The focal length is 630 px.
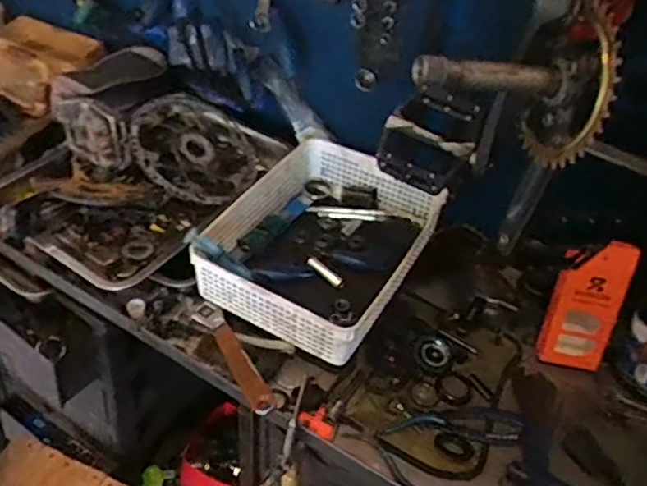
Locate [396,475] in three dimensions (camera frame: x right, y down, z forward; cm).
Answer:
(8.4, 26.6, 71.3)

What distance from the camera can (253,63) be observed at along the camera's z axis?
3.211ft

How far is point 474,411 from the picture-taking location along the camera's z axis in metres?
0.783

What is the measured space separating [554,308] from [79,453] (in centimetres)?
106.5

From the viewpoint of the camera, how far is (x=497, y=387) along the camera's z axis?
0.807 m

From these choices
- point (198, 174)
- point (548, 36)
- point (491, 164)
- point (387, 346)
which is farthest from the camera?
point (198, 174)

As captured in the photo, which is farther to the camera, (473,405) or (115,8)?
(115,8)

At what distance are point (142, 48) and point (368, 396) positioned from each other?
710 mm

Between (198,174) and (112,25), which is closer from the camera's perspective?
(198,174)

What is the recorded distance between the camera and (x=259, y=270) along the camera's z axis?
857 millimetres

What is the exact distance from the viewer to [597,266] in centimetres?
77.2

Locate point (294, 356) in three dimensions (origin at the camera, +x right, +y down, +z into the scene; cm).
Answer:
(-3.8, 14.9, 82.2)

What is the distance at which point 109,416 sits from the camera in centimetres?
115.2

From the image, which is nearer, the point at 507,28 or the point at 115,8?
the point at 507,28

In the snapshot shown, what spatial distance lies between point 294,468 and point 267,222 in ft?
1.135

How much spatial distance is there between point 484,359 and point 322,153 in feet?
1.312

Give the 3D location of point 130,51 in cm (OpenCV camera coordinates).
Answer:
(-34.2, -34.0, 110.9)

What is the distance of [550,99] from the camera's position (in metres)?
0.526

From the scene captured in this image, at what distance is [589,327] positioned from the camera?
819mm

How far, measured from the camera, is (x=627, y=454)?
2.412 feet

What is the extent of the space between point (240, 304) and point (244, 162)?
0.995 ft

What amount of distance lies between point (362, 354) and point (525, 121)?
1.272 ft

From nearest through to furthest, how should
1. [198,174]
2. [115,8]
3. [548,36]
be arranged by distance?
[548,36]
[198,174]
[115,8]
